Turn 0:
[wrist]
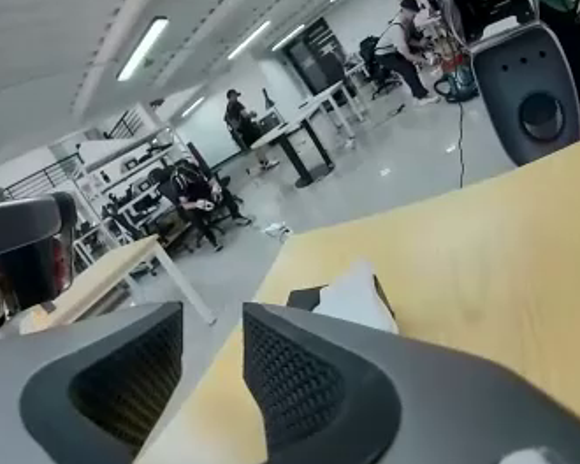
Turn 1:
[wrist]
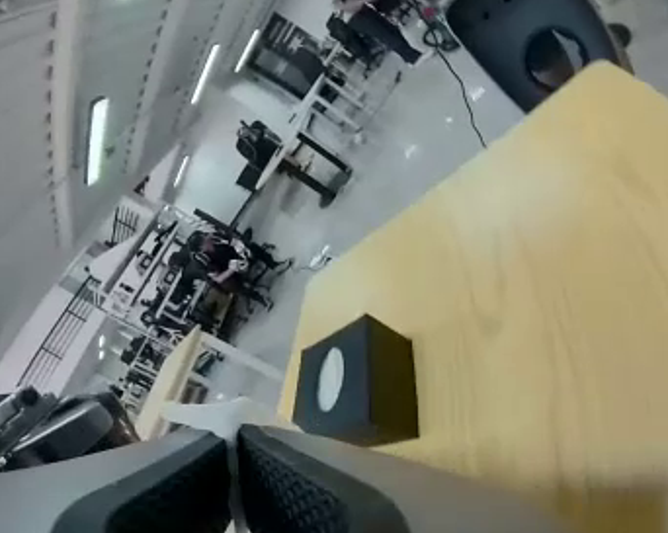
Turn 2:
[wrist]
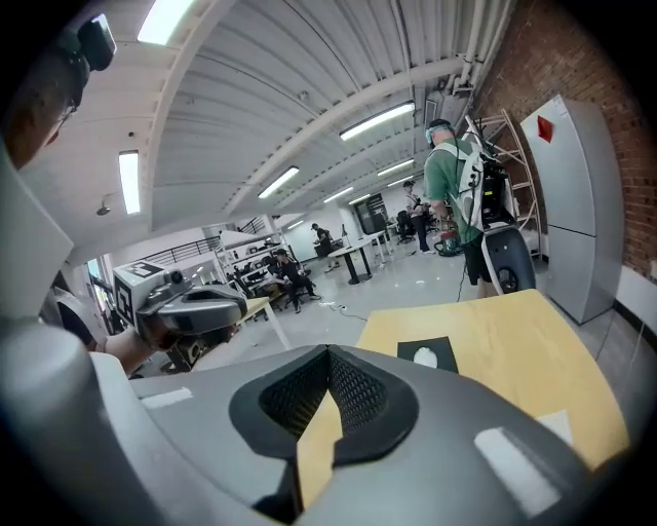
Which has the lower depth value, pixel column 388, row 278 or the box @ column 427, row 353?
The box @ column 427, row 353.
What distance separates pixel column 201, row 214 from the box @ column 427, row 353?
14.9 feet.
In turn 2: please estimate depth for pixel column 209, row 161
5.7 feet.
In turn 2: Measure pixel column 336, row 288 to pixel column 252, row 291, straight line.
6.2 feet.
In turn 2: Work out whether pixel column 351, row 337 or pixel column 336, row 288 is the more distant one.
Pixel column 336, row 288.
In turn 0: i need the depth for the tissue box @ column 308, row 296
1.1 feet.
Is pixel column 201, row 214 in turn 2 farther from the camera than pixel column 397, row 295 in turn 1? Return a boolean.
True
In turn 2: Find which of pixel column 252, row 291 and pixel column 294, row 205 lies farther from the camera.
Pixel column 294, row 205.
